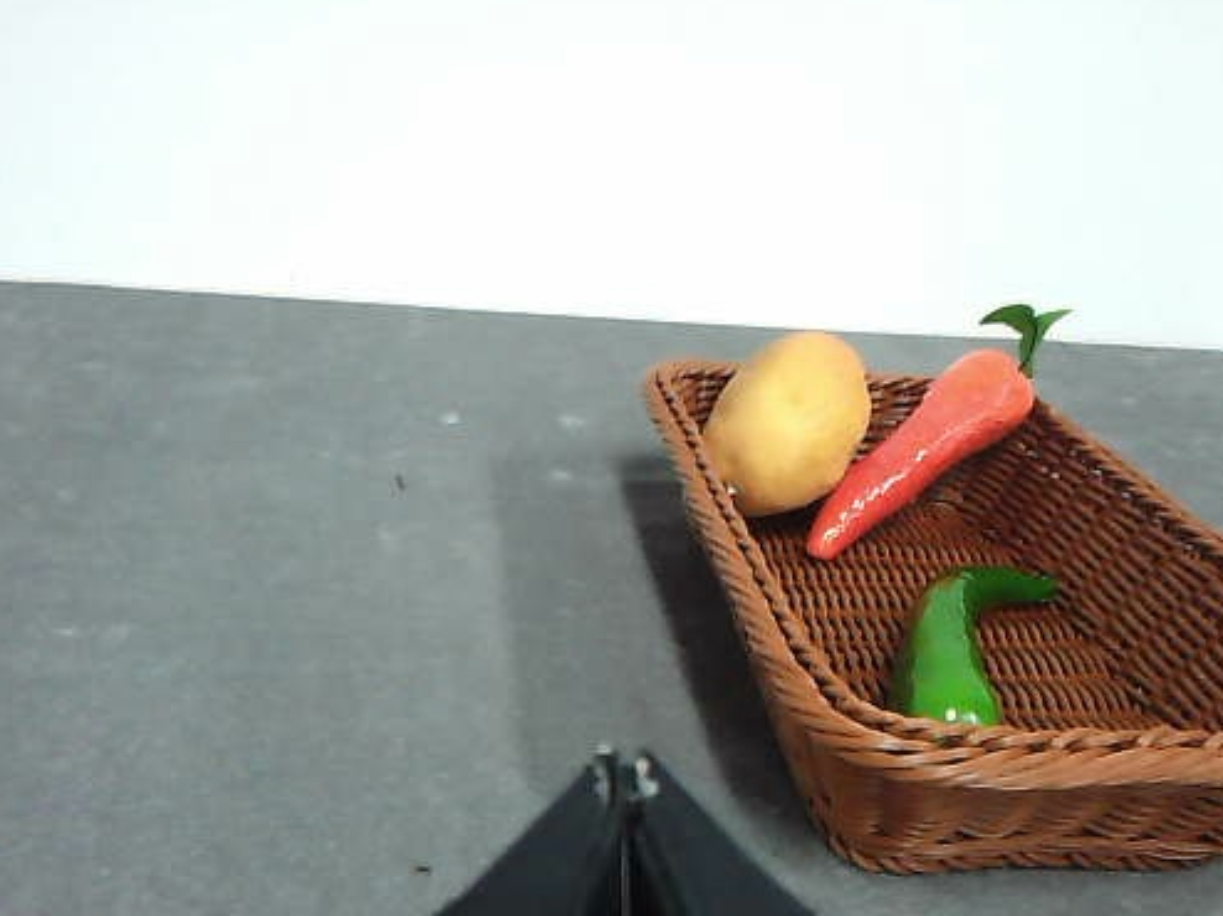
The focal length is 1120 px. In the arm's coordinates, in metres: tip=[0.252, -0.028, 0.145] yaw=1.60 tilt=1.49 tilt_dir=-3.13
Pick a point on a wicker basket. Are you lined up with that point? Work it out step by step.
Wicker basket: at (1201, 763)
Going straight down, the gripper lands: below the picture
Offset right in the picture ≈ 0.156 m
Offset up in the picture ≈ 0.128 m
Picture right, in the arm's axes = (cos(yaw), sin(yaw)) = (cos(1.60), sin(1.60)) = (-0.029, 1.000)
Picture up, in the arm's axes = (-sin(yaw), cos(yaw)) = (-1.000, -0.029)
Move = offset right * picture right + offset up * picture up = 0.156 * (-0.029, 1.000) + 0.128 * (-1.000, -0.029) = (-0.133, 0.152) m
New position = tip + move = (0.252, -0.028) + (-0.133, 0.152) = (0.119, 0.124) m
Length of the move = sqrt((-0.133)^2 + 0.152^2) = 0.202 m
Lined up (within 0.02 m)? 0.202 >= 0.02, so no
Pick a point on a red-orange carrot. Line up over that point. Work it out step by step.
Red-orange carrot: at (922, 449)
Going straight down, the gripper lands: below the picture
Offset right in the picture ≈ 0.138 m
Offset up in the picture ≈ 0.352 m
Picture right, in the arm's axes = (cos(yaw), sin(yaw)) = (cos(1.60), sin(1.60)) = (-0.029, 1.000)
Picture up, in the arm's axes = (-sin(yaw), cos(yaw)) = (-1.000, -0.029)
Move = offset right * picture right + offset up * picture up = 0.138 * (-0.029, 1.000) + 0.352 * (-1.000, -0.029) = (-0.356, 0.128) m
New position = tip + move = (0.252, -0.028) + (-0.356, 0.128) = (-0.104, 0.100) m
Length of the move = sqrt((-0.356)^2 + 0.128^2) = 0.378 m
Already lined up (within 0.02 m)? 0.378 >= 0.02, so no
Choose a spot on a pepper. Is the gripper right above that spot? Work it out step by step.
Pepper: at (951, 652)
Going straight down, the gripper lands: below the picture
Offset right in the picture ≈ 0.115 m
Offset up in the picture ≈ 0.202 m
Picture right, in the arm's axes = (cos(yaw), sin(yaw)) = (cos(1.60), sin(1.60)) = (-0.029, 1.000)
Picture up, in the arm's axes = (-sin(yaw), cos(yaw)) = (-1.000, -0.029)
Move = offset right * picture right + offset up * picture up = 0.115 * (-0.029, 1.000) + 0.202 * (-1.000, -0.029) = (-0.205, 0.109) m
New position = tip + move = (0.252, -0.028) + (-0.205, 0.109) = (0.047, 0.081) m
Length of the move = sqrt((-0.205)^2 + 0.109^2) = 0.232 m
Lined up (within 0.02 m)? 0.232 >= 0.02, so no
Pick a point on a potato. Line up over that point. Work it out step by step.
Potato: at (786, 417)
Going straight down, the gripper lands: below the picture
Offset right in the picture ≈ 0.072 m
Offset up in the picture ≈ 0.325 m
Picture right, in the arm's axes = (cos(yaw), sin(yaw)) = (cos(1.60), sin(1.60)) = (-0.029, 1.000)
Picture up, in the arm's axes = (-sin(yaw), cos(yaw)) = (-1.000, -0.029)
Move = offset right * picture right + offset up * picture up = 0.072 * (-0.029, 1.000) + 0.325 * (-1.000, -0.029) = (-0.327, 0.063) m
New position = tip + move = (0.252, -0.028) + (-0.327, 0.063) = (-0.075, 0.035) m
Length of the move = sqrt((-0.327)^2 + 0.063^2) = 0.333 m
Already lined up (within 0.02 m)? 0.333 >= 0.02, so no
